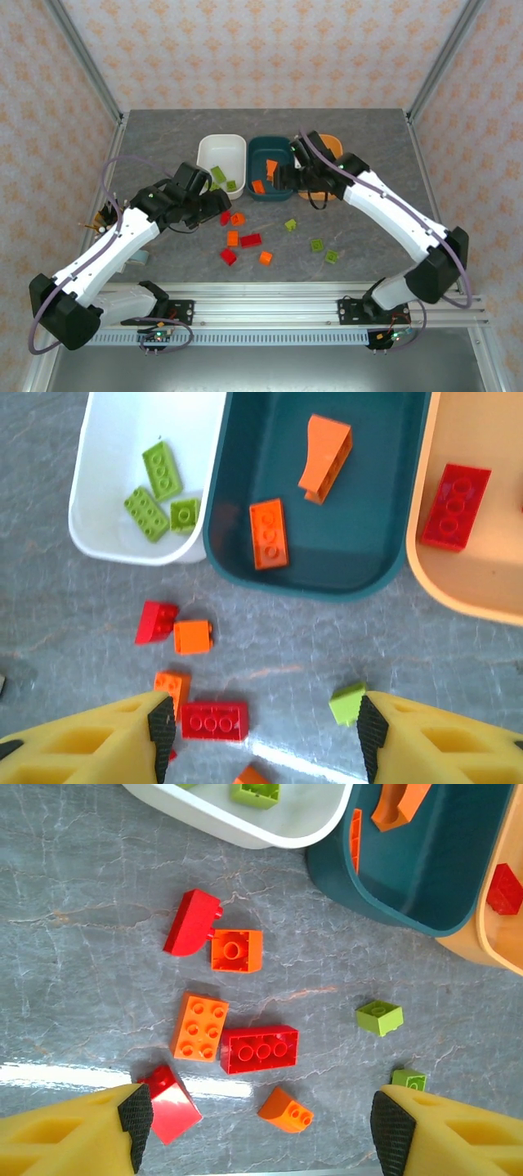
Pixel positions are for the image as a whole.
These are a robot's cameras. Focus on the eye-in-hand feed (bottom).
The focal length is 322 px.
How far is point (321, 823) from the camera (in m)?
0.213
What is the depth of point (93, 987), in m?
0.222
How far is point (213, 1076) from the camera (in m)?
0.273
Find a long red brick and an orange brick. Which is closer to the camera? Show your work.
Long red brick: pixel (259, 1049), depth ~ 27.0 cm
Orange brick: pixel (200, 1027), depth ~ 24.0 cm
Compare the depths: 24.0 < 27.0
Closer: orange brick
